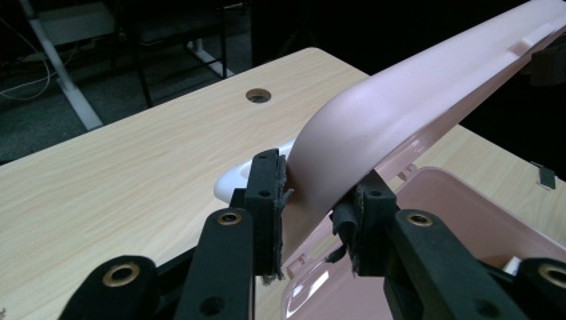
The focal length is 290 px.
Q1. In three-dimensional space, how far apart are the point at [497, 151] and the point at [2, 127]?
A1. 1849 mm.

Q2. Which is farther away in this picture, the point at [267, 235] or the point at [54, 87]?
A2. The point at [54, 87].

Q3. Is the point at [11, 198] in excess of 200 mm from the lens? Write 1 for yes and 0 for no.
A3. 1

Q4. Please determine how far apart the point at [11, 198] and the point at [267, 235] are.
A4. 453 mm.

